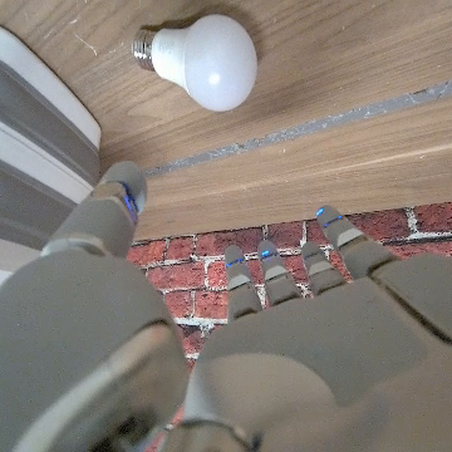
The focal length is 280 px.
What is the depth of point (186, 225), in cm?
63.8
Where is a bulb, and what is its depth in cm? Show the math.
Position in the image: (204, 57)
Edges: (164, 28), (252, 85)
Span in pixels = sqrt((252 - 164)^2 + (85 - 28)^2) = 105 px
Physical span: about 7.5 cm
Distance from the camera = focal length * physical span / span in pixels = 280 * 7.5 / 105 = 20.0 cm
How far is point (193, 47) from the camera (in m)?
0.189
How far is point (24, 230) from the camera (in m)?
0.202
